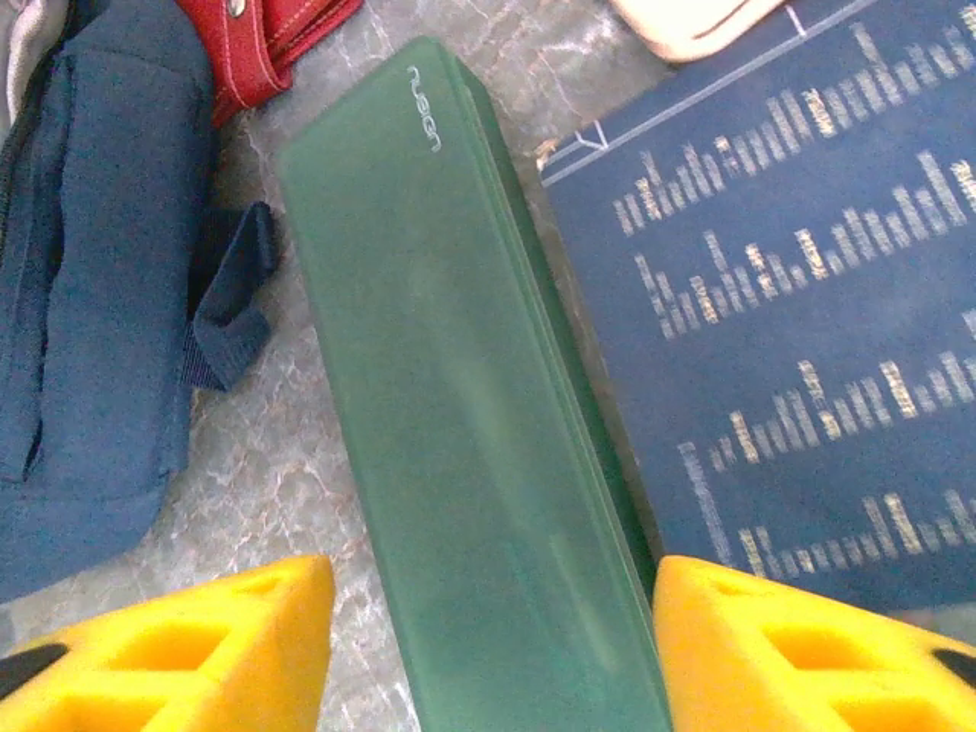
Question: From the wrist camera's view, which side of the dark blue book faces away from the gripper: right or left?
Answer: right

Question: To carry something from the dark blue book over to the slim dark green rectangle, which direction in the camera image does the arm travel, right or left?
Answer: left

